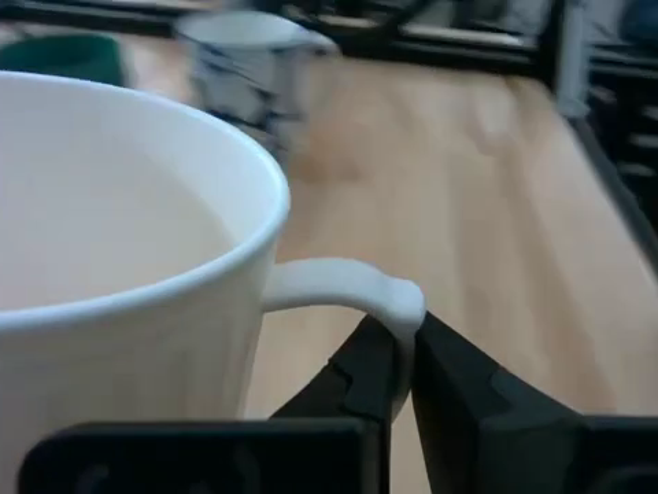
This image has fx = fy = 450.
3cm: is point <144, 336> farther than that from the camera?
Yes.
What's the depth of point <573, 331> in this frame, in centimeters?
Approx. 27cm.
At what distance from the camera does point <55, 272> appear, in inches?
Approx. 5in.
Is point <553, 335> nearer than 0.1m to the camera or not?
No.
